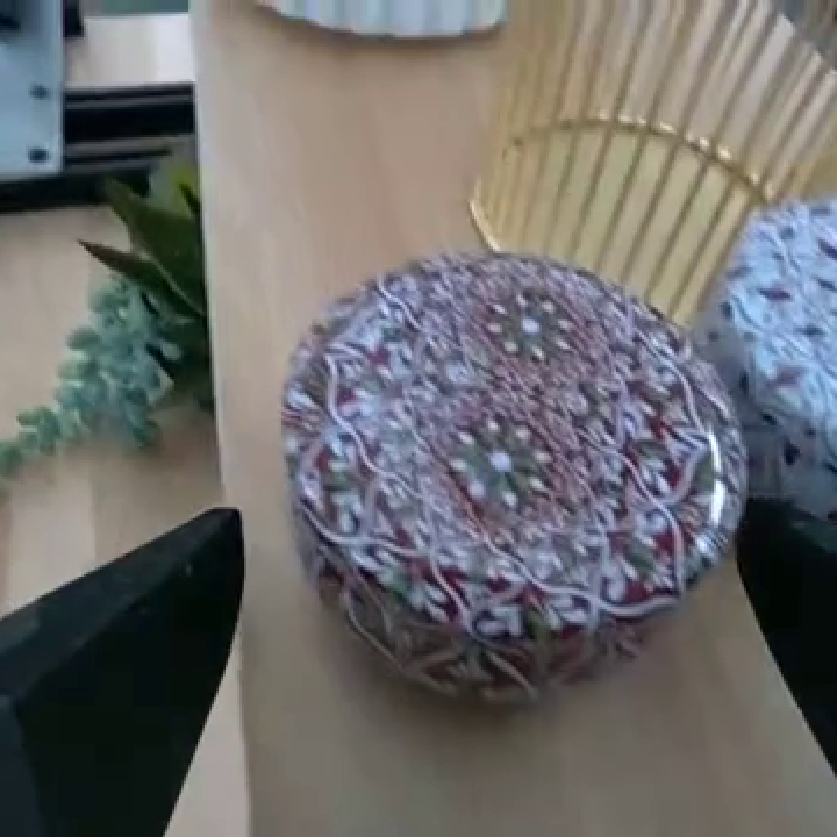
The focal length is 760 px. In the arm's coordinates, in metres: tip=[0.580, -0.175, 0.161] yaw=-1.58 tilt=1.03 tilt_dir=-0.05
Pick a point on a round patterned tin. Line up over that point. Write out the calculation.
Round patterned tin: at (514, 454)
Where the gripper would land: (501, 545)
Gap right in the picture ≈ -0.001 m
Gap up in the picture ≈ 0.002 m
Picture right, in the arm's axes = (cos(yaw), sin(yaw)) = (cos(-1.58), sin(-1.58)) = (-0.009, -1.000)
Picture up, in the arm's axes = (-sin(yaw), cos(yaw)) = (1.000, -0.009)
Move = gap right · picture right + gap up · picture up = -0.001 · (-0.009, -1.000) + 0.002 · (1.000, -0.009) = (0.002, 0.001) m
New position = tip + move = (0.580, -0.175) + (0.002, 0.001) = (0.582, -0.174) m
Distance to move = √(0.002² + 0.001²) = 0.002 m
Lined up to begin with (within 0.02 m)? 0.002 < 0.02, so yes
